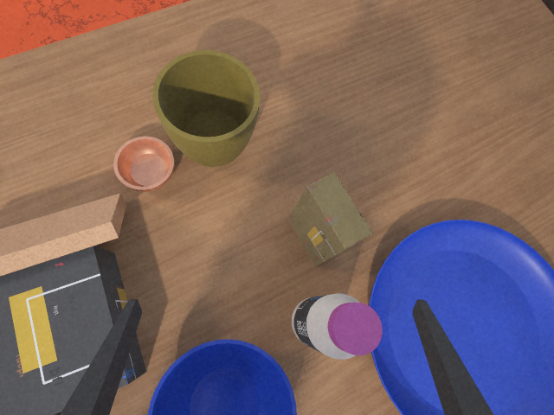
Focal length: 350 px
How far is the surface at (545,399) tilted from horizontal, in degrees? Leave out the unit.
29
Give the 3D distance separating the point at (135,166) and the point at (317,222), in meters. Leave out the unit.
0.19
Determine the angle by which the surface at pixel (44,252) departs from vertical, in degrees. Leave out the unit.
52
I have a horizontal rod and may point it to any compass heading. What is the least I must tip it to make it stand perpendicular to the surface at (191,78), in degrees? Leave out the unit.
5
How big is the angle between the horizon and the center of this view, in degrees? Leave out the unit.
73
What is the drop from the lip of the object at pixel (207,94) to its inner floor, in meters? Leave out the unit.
0.07
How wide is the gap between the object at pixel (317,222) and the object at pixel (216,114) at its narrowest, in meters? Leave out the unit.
0.07
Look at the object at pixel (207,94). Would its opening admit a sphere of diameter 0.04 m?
yes
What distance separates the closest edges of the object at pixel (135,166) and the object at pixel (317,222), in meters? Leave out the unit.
0.12
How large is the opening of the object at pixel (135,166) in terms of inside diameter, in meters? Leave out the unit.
0.05
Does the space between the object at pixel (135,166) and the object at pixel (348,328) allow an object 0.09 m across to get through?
yes
